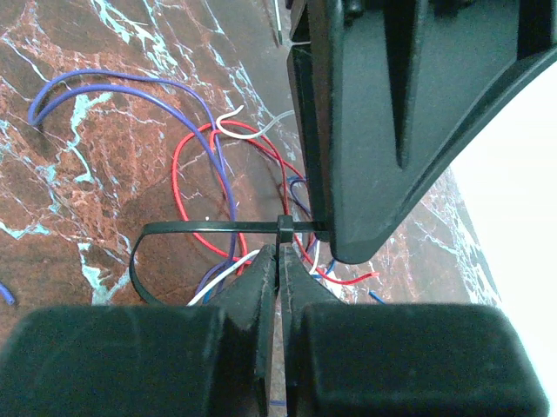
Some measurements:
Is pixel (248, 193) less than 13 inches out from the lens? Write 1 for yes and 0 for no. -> 1
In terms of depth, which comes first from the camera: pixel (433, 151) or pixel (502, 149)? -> pixel (433, 151)
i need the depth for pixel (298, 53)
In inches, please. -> ~5.1 inches
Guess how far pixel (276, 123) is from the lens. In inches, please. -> ~9.9 inches
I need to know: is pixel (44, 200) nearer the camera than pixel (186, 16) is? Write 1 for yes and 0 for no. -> 1
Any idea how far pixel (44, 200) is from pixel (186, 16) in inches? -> ~6.3 inches
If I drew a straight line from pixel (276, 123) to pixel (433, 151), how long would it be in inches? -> ~6.5 inches
